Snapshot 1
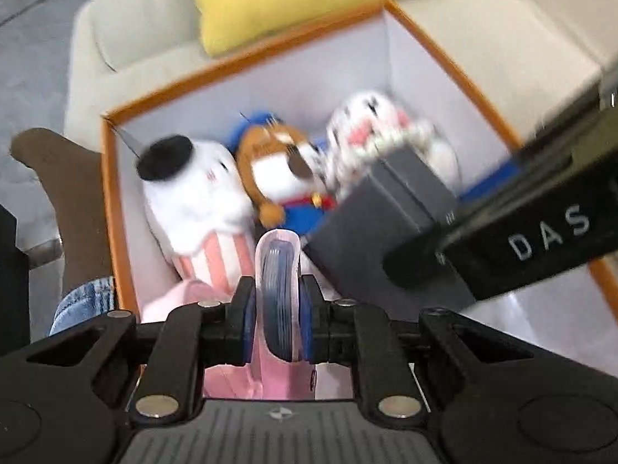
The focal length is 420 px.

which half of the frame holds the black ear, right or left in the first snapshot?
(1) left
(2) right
1
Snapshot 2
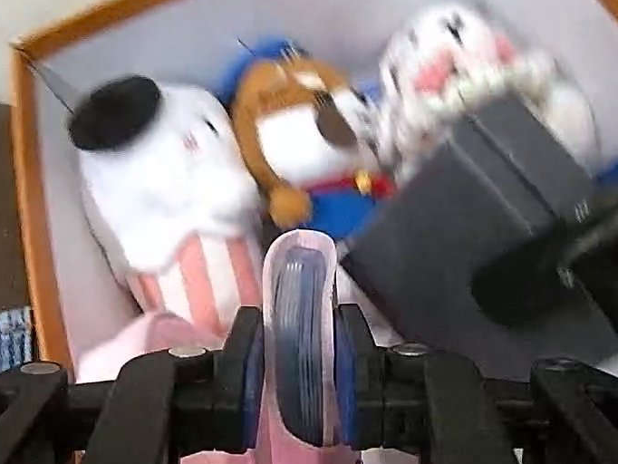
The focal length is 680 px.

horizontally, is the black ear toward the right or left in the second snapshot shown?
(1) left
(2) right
1
